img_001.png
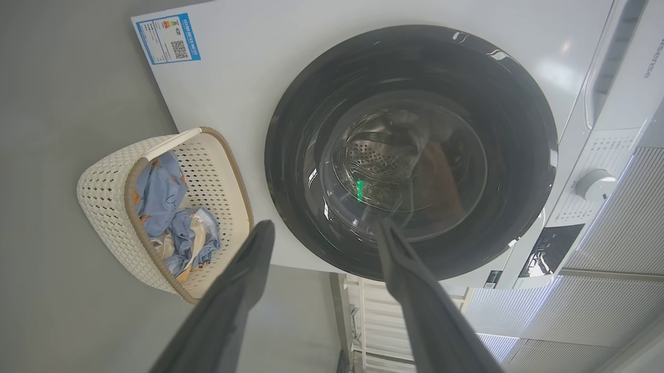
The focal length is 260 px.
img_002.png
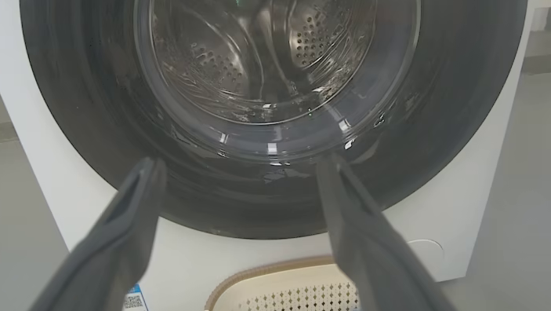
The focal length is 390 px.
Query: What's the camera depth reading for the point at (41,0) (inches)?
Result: 12.2
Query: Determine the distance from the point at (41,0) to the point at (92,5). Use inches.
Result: 1.7
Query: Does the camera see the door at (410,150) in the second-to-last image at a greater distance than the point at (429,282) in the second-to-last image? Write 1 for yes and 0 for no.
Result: 1
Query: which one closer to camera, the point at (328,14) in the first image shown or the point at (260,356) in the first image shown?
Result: point at (328,14) in the first image shown
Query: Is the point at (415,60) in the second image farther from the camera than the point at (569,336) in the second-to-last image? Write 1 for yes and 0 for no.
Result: 0
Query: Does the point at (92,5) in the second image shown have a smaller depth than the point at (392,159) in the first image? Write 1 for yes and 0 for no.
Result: 1
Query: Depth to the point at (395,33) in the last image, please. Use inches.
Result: 16.7
